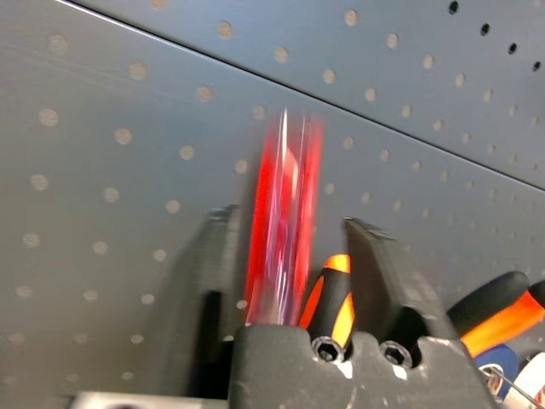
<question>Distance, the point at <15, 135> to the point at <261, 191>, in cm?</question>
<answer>They're about 9.4 cm apart.</answer>
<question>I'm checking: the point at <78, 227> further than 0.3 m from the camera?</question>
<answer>no</answer>
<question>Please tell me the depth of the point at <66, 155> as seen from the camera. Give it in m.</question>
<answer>The camera is 0.123 m from the point at <66, 155>.</answer>
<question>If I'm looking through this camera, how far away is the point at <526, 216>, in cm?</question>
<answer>About 23.6 cm from the camera.</answer>
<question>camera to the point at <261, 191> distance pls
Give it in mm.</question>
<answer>The camera is 154 mm from the point at <261, 191>.</answer>
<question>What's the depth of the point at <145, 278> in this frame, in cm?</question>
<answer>I'd estimate 15.2 cm.</answer>
